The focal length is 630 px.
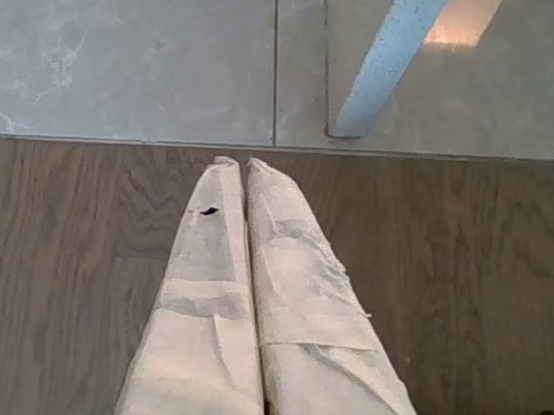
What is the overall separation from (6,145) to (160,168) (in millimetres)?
186

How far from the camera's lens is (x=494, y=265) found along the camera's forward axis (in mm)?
747

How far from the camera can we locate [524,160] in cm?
78.8

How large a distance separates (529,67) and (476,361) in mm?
367

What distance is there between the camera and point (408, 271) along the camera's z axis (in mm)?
733

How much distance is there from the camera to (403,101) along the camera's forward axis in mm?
792

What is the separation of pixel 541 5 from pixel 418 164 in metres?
0.279

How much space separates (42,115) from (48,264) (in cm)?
18.3

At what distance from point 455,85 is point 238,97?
26.4 cm

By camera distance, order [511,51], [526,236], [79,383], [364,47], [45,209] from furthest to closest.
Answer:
1. [511,51]
2. [526,236]
3. [45,209]
4. [79,383]
5. [364,47]

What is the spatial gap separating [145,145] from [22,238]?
0.177m

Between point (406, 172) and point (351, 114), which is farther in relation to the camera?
point (406, 172)

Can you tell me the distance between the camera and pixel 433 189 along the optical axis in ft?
2.506

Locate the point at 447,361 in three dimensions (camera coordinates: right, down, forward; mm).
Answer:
(179, 166, 711)

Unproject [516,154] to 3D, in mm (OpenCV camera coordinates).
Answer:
(275, -61, 789)

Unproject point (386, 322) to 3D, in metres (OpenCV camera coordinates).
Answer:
(0.116, 0.126, 0.712)

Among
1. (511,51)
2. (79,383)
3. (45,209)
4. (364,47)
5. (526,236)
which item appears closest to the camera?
(364,47)

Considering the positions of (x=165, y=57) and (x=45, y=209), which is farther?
(x=165, y=57)

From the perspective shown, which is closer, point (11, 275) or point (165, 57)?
point (11, 275)

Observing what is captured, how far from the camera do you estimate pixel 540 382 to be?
717 mm

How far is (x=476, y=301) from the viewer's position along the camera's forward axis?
2.406ft

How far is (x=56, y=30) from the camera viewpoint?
0.765 metres

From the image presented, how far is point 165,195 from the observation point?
0.721 metres
